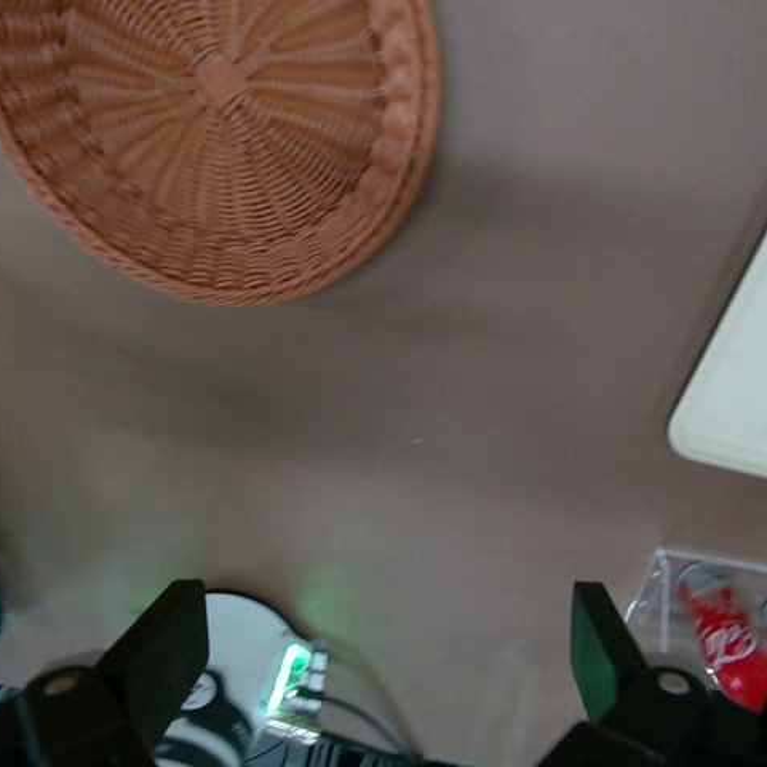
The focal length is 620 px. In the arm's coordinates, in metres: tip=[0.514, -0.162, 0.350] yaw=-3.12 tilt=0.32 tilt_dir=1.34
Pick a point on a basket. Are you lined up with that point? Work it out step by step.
Basket: pixel (232, 151)
Going straight down, the gripper lands at: (459, 249)
Error right in the image ≈ -0.160 m
Error up in the image ≈ 0.072 m
Image right, in the arm's axes = (cos(yaw), sin(yaw)) = (cos(-3.12), sin(-3.12)) = (-1.000, -0.022)
Image up, in the arm's axes = (-sin(yaw), cos(yaw)) = (0.022, -1.000)
Move = error right × image right + error up × image up = -0.160 × (-1.000, -0.022) + 0.072 × (0.022, -1.000) = (0.162, -0.068) m
Target = tip + move = (0.514, -0.162) + (0.162, -0.068) = (0.676, -0.230) m
Distance to move = √(0.162² + (-0.068)²) = 0.176 m
Lined up (within 0.02 m)? 0.176 ≥ 0.02, so no
